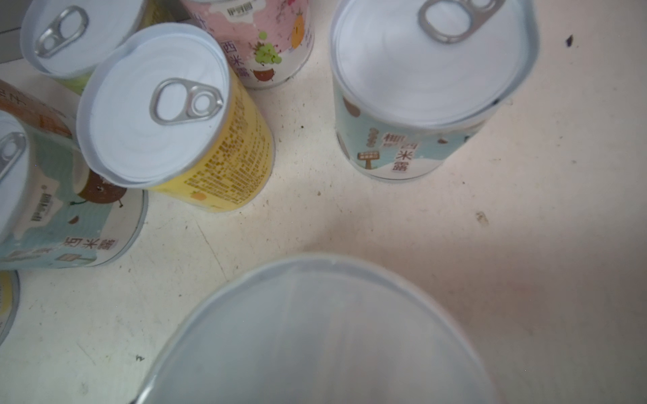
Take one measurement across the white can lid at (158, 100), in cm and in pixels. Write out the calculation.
Actual span ≈ 7.5 cm
Edge pixels: (98, 173), (211, 37)
Apparent span = √((211 − 98)² + (173 − 37)²) = 177 px
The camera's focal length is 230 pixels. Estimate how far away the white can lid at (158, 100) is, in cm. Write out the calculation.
Depth = focal length × actual span / apparent span = 230 × 7.5 / 177 = 9.7 cm
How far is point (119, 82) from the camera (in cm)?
10.8
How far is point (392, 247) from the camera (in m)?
0.130
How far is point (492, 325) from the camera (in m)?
0.115
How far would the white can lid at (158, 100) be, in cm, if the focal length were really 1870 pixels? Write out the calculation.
Depth = focal length × actual span / apparent span = 1870 × 7.5 / 177 = 79.2 cm
